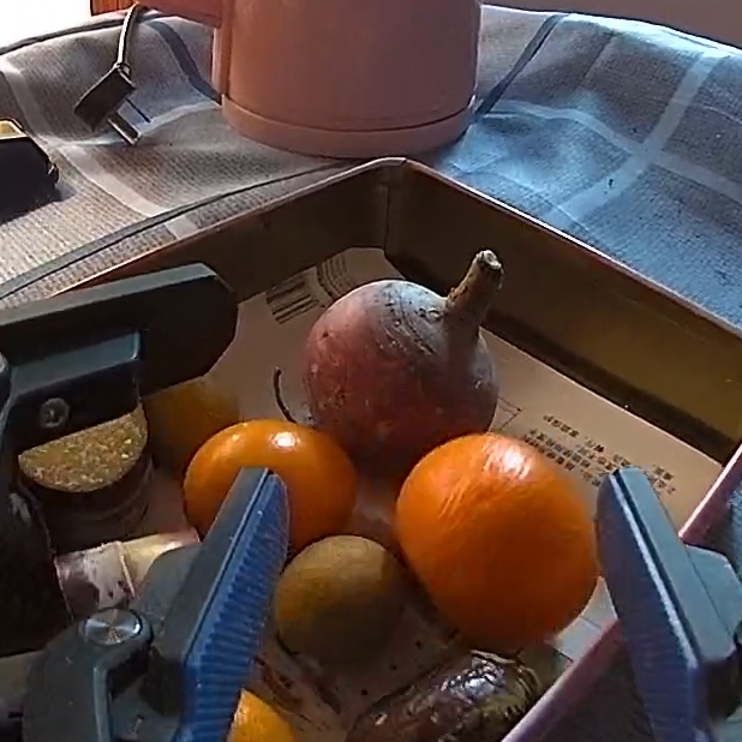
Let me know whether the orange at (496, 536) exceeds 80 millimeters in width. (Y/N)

N.

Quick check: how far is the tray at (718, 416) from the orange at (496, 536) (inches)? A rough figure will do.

Roughly 4 inches.

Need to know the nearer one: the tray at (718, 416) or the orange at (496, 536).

The orange.

